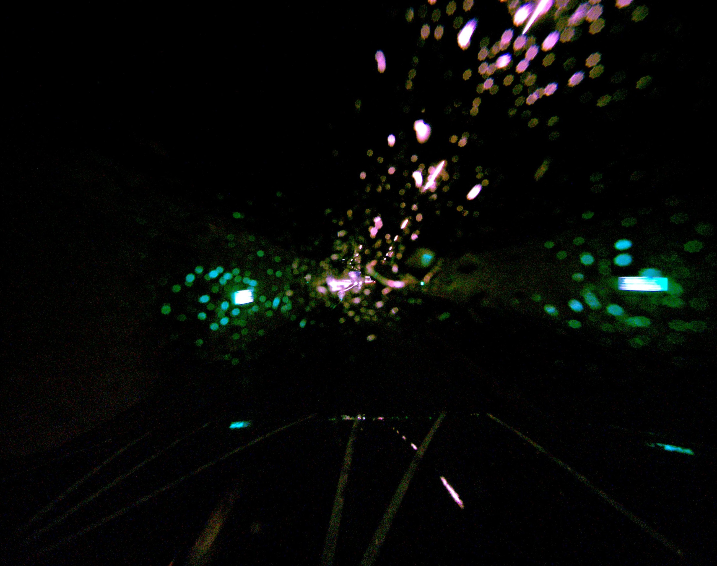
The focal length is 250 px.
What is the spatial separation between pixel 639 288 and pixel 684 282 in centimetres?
85

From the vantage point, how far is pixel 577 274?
7.63 m

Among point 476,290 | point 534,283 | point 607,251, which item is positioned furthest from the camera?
point 476,290

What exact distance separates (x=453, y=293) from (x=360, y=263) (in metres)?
30.6

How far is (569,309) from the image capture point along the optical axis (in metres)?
7.95

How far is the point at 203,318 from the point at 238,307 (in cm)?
126

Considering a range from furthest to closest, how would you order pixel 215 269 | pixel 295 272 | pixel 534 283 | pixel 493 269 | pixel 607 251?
pixel 493 269 > pixel 295 272 > pixel 534 283 > pixel 607 251 > pixel 215 269

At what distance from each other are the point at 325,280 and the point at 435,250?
37.3 ft

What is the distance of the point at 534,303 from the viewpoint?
963cm

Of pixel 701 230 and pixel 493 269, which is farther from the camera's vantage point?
pixel 493 269

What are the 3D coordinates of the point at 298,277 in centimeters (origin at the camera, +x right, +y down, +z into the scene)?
(-287, -41, 1188)

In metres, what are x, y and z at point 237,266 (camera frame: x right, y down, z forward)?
(-2.89, -0.46, 5.96)

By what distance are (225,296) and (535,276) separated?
1046 cm

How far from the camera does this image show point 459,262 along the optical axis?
57.7ft

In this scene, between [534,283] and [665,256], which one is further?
[534,283]

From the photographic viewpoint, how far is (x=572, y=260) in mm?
7817

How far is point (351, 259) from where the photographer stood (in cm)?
3723

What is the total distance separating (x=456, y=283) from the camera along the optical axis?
721 inches

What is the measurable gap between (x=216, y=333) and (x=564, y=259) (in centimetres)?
1017

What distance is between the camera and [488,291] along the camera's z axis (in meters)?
13.4

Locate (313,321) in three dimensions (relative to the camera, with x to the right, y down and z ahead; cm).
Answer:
(-211, 159, 1137)

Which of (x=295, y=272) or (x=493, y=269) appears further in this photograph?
(x=493, y=269)

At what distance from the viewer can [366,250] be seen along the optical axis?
25355 millimetres
